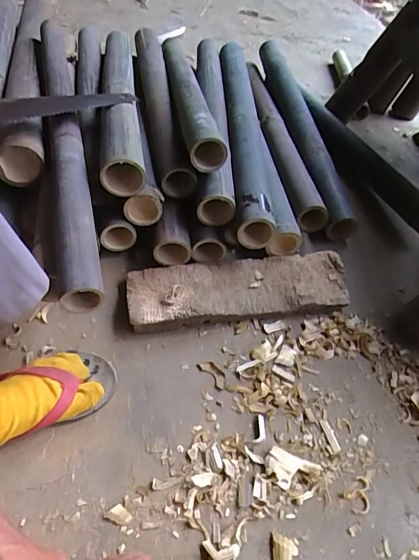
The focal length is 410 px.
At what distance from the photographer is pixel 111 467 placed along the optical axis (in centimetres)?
49.5

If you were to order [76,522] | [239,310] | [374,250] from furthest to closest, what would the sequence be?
[374,250], [239,310], [76,522]

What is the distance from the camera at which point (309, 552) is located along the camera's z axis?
459 mm

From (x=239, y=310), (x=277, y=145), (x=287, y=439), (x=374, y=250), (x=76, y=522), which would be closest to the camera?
(x=76, y=522)

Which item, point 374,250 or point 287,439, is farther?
point 374,250

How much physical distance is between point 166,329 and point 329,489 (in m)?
0.294

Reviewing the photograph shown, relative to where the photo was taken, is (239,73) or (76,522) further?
(239,73)

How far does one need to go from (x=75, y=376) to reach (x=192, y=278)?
213 mm

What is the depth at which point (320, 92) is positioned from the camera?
1.038 m

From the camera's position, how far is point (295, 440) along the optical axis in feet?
1.733

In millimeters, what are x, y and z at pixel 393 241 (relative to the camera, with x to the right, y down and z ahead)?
(325, -68, 727)

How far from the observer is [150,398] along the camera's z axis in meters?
0.551

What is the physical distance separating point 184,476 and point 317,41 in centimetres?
116.5

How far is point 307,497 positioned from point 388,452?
0.124 metres

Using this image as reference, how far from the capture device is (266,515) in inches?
18.74

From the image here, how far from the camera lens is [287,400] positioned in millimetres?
554

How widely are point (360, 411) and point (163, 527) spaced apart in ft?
0.958

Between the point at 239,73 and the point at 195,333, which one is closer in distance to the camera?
the point at 195,333

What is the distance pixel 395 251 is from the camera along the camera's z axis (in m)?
0.719

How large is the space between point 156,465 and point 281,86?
76.6 centimetres

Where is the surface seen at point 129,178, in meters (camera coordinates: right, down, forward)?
(-0.114, -0.143, 0.583)

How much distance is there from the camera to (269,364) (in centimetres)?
58.2

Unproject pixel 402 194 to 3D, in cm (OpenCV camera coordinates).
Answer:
(34.4, -15.2, 73.1)
